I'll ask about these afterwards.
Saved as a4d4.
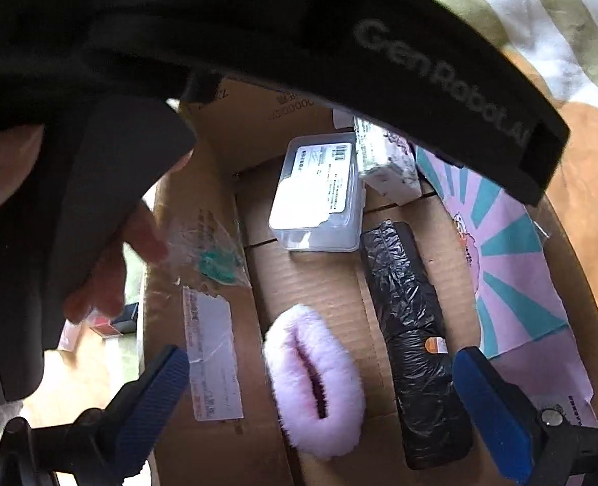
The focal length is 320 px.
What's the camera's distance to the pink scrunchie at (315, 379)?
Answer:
around 15 centimetres
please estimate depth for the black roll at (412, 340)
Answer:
around 16 centimetres
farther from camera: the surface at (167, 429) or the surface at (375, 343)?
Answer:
the surface at (375, 343)
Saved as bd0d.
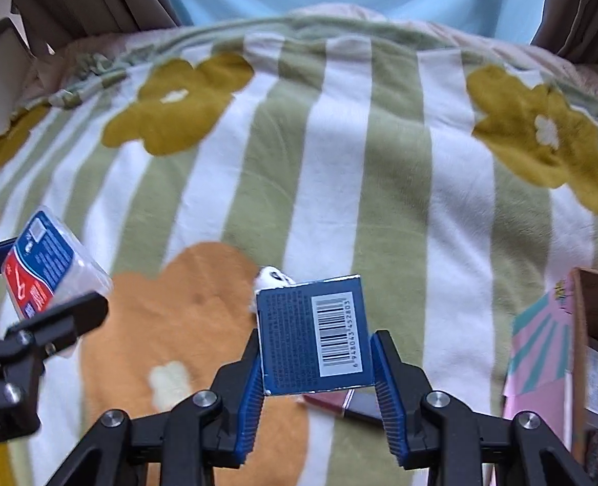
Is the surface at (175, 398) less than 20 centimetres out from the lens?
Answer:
no
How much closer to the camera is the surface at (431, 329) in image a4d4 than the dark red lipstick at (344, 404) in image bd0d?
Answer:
7 centimetres
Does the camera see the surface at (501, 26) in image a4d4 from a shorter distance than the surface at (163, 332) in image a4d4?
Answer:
no
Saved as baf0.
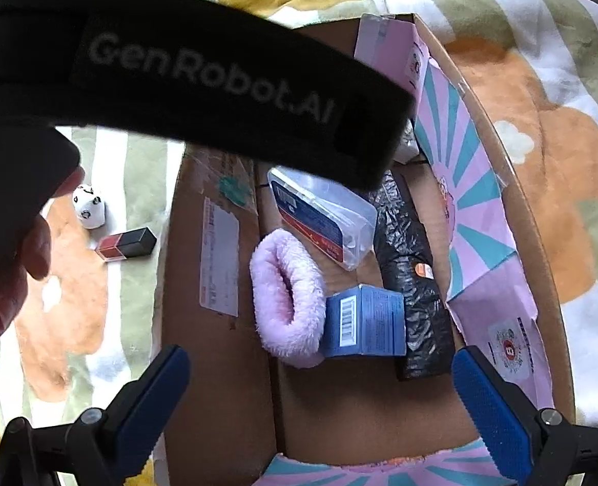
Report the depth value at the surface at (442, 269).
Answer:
around 20 centimetres
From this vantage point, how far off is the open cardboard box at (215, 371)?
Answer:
around 15 centimetres
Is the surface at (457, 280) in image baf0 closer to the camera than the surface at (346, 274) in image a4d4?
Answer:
yes
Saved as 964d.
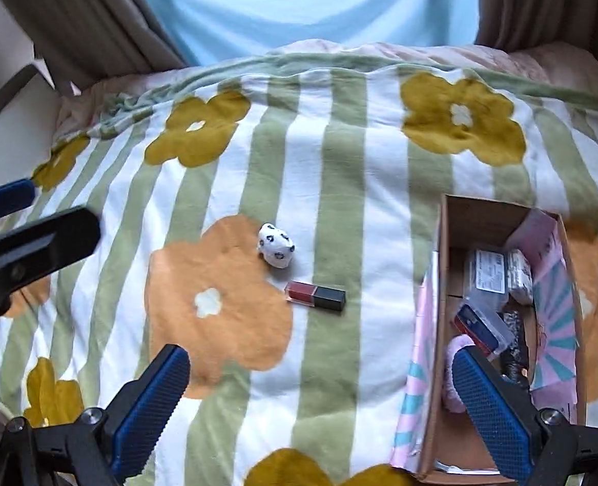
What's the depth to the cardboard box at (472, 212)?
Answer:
around 36 centimetres
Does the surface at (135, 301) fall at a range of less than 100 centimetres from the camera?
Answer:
yes
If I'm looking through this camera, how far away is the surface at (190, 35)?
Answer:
around 92 centimetres
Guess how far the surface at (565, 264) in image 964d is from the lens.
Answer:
around 27 centimetres
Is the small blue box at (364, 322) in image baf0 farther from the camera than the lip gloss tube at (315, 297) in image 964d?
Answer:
no
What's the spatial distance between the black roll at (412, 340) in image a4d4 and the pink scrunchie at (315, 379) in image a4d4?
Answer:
around 6 centimetres
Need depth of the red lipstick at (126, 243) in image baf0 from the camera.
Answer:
around 29 centimetres
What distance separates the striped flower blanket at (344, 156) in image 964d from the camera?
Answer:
around 50 centimetres
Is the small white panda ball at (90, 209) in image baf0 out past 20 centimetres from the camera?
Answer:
yes
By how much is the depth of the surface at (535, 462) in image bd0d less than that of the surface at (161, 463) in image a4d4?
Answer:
5 centimetres
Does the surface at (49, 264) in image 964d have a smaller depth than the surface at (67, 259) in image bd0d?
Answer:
yes
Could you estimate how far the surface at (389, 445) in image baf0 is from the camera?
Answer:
around 16 centimetres
